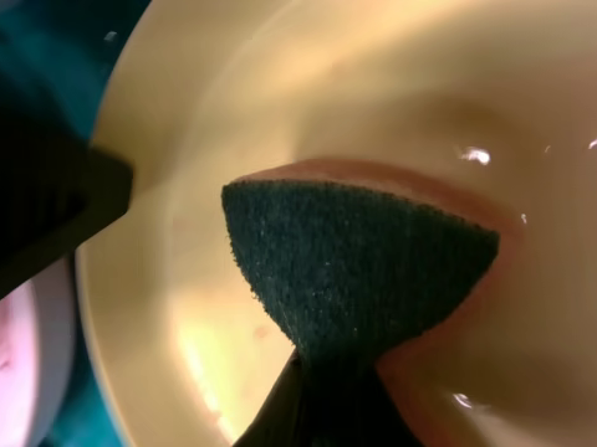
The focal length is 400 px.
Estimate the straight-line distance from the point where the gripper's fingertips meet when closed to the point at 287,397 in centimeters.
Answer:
2.7

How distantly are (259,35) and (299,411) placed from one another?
0.082m

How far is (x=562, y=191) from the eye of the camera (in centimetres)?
7.6

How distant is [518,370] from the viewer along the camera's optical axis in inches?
3.29

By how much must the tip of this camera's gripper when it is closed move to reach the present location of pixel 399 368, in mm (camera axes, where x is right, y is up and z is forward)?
(18, 0, 1)

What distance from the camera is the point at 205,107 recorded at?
10.7cm

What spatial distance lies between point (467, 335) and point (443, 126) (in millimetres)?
47

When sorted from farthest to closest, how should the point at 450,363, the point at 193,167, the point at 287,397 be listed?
the point at 193,167 > the point at 450,363 > the point at 287,397

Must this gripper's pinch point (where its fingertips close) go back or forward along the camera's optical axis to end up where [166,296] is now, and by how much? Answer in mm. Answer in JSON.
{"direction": "forward", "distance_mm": 29}

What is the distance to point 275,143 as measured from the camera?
102 mm

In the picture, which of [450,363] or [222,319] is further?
[222,319]

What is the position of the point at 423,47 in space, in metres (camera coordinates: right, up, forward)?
(0.026, 0.037, 0.082)

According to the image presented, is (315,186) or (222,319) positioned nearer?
(315,186)

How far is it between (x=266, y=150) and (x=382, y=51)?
37 mm

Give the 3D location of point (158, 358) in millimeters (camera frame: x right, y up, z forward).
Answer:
(-43, -41, 127)

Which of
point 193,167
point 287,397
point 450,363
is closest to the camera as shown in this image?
point 287,397

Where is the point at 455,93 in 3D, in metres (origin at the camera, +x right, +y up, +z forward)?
(0.033, 0.027, 0.082)

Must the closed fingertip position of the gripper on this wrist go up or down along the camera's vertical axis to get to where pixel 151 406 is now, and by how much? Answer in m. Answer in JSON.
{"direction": "down", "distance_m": 0.023}

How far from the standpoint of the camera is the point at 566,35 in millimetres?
69

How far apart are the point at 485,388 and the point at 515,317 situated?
1.9cm

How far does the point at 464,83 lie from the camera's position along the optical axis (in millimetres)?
80

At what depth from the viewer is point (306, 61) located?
9.5 cm

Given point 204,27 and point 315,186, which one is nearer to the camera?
point 315,186

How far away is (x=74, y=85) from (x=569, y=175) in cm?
14.1

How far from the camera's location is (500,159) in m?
0.080

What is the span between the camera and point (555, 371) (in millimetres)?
80
